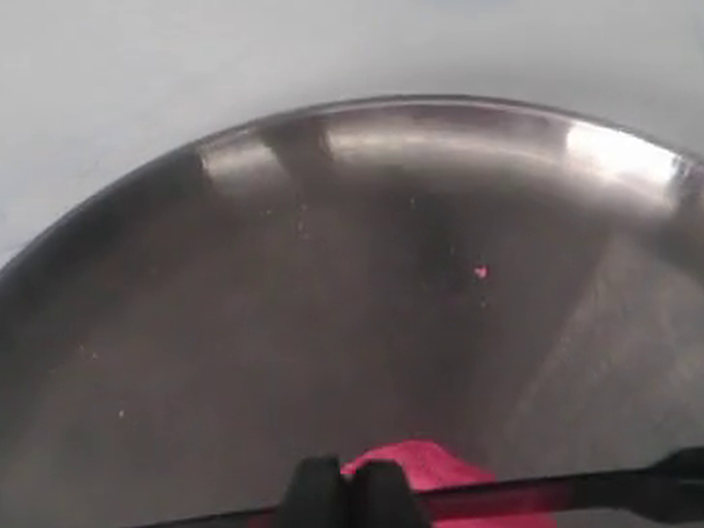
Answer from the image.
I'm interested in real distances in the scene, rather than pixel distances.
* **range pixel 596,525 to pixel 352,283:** 88 mm
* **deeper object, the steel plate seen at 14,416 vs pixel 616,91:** pixel 616,91
